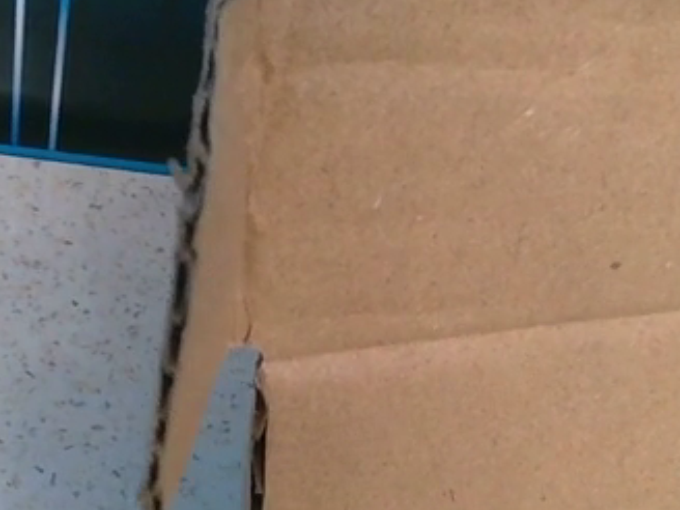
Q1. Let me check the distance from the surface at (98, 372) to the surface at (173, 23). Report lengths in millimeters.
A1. 158

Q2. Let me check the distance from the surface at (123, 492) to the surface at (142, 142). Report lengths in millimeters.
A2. 189

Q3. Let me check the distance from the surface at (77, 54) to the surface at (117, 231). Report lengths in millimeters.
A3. 82

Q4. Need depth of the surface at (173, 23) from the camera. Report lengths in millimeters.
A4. 360

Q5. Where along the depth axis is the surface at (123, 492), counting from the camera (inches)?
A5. 11.3

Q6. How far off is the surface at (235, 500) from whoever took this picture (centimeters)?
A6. 30.3

